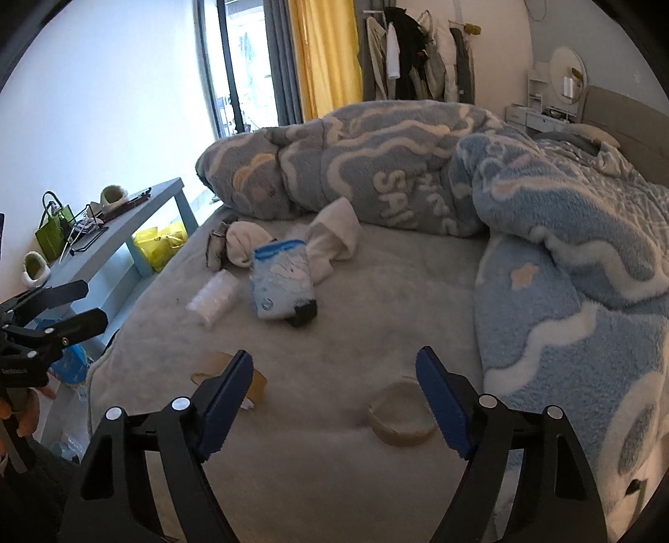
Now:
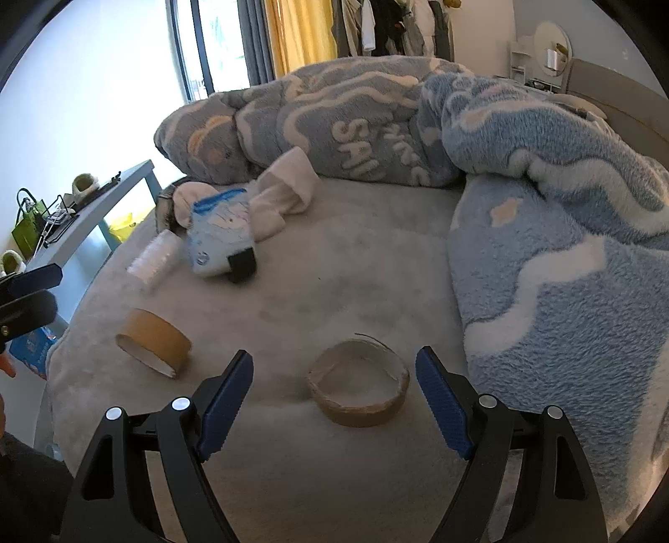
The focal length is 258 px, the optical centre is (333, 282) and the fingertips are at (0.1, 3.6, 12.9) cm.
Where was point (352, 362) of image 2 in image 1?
[400, 399]
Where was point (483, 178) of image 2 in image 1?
[505, 237]
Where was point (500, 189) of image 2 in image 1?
[520, 252]
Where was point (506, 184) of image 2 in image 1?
[525, 247]
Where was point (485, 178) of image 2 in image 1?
[507, 238]
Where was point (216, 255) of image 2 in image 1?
[280, 302]
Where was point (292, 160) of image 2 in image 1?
[340, 211]
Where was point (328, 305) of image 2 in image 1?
[377, 351]
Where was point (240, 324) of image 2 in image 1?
[304, 365]
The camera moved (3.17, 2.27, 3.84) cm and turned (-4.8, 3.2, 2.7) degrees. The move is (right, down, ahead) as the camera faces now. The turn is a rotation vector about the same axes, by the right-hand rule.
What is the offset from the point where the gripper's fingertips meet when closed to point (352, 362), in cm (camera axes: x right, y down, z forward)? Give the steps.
In image 1: (400, 399)
Lens distortion: too large to triangulate
Estimated depth: about 14.5 cm
Right of the camera: about 1.1 cm
Down from the camera: about 4.7 cm
From the fingertips = (right, down, depth) - fingertips = (1.1, 4.7, 14.5) - (0.1, 3.6, 12.9) = (1.0, 1.1, 1.6) cm
Between the fingers? maybe
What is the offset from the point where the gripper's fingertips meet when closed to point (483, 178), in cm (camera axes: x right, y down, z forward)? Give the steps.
In image 1: (505, 237)
Lens distortion: too large to triangulate
Estimated depth: about 20.4 cm
Right of the camera: about 14.5 cm
Down from the camera: about -10.1 cm
From the fingertips = (right, down, depth) - fingertips = (14.5, -10.1, 20.4) - (0.1, 3.6, 12.9) = (14.4, -13.7, 7.5) cm
Between the fingers? no
